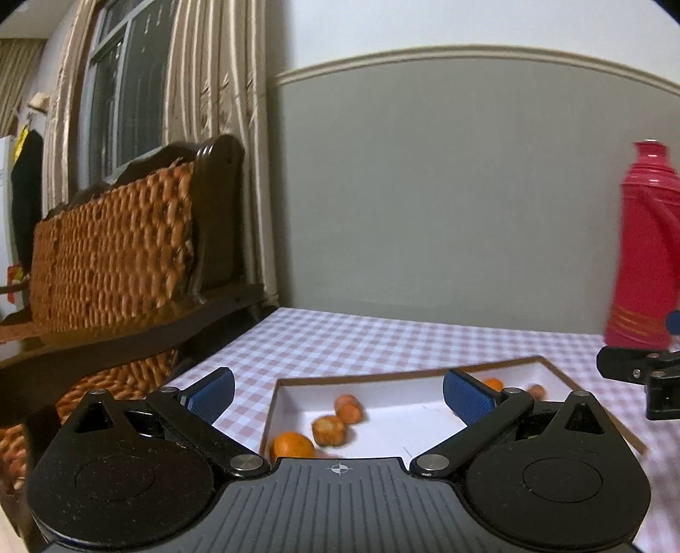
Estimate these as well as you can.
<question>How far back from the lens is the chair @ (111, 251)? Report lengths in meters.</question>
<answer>I'd say 0.687 meters.</answer>
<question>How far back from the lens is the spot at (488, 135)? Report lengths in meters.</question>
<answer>I'd say 0.494 meters.</answer>
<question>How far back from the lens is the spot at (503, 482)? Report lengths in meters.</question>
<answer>I'd say 0.050 meters.</answer>
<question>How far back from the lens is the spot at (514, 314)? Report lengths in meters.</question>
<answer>I'd say 0.562 meters.</answer>
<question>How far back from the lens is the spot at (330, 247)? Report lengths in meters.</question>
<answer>I'd say 0.680 meters.</answer>
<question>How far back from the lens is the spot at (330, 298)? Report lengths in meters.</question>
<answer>I'd say 0.712 meters.</answer>
